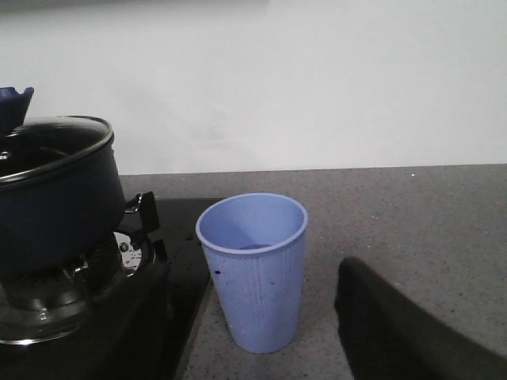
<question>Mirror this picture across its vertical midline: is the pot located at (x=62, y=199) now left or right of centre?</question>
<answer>Right.</answer>
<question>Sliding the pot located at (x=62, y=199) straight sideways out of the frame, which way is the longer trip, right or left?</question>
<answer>Right.</answer>
